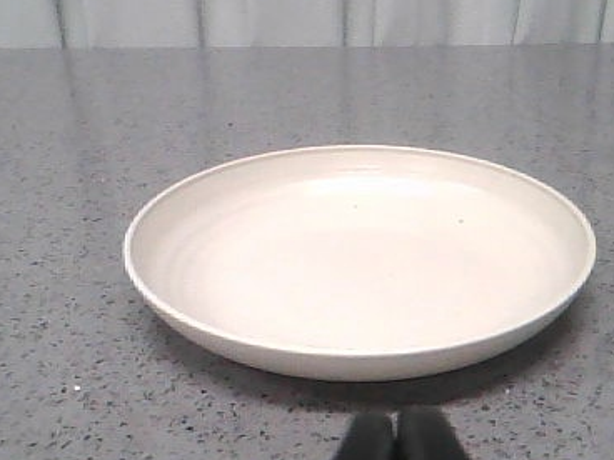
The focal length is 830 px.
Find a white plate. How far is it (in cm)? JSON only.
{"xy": [364, 264], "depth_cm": 36.8}
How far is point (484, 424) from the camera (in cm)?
27.9
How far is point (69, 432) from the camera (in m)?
0.274
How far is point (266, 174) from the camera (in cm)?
42.2
